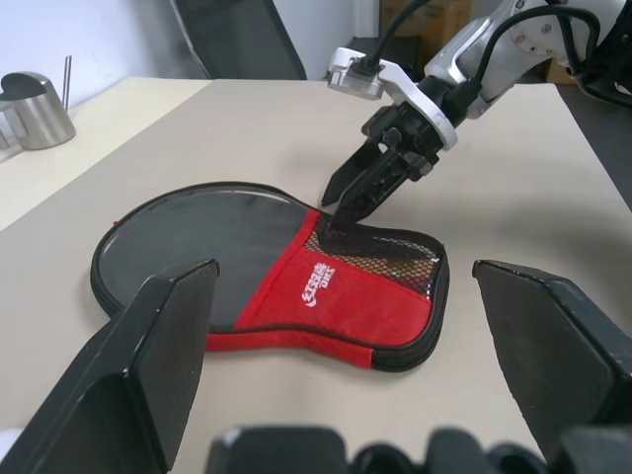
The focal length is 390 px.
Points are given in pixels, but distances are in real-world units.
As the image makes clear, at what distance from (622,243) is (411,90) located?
218mm

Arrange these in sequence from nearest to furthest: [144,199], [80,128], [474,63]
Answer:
[474,63] < [144,199] < [80,128]

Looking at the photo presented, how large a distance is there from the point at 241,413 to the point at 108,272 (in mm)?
165

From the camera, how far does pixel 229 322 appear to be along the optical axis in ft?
0.855

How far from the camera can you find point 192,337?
8.2 cm

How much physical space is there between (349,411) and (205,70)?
2.788ft

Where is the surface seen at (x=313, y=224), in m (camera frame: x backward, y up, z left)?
(-0.339, 0.014, 0.001)

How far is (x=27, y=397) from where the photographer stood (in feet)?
0.783

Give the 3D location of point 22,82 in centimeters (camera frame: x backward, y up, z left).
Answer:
(-55.0, 22.7, 41.9)

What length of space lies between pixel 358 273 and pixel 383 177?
80 mm

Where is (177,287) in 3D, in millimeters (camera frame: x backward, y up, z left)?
(-76, -9, 27)

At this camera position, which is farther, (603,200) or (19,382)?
(603,200)

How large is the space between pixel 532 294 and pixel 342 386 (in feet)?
0.580

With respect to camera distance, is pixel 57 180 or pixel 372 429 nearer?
pixel 372 429

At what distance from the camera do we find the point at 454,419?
0.215m

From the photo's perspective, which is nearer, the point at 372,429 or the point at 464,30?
the point at 372,429

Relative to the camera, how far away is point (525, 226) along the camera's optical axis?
1.116 ft

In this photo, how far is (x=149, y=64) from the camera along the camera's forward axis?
87.2 centimetres

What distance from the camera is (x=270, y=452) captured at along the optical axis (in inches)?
1.85

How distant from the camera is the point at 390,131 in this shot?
298 mm

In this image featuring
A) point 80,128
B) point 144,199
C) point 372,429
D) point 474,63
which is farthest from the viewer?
point 80,128

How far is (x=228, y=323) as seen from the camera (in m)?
0.260

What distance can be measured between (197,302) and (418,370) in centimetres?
19.1
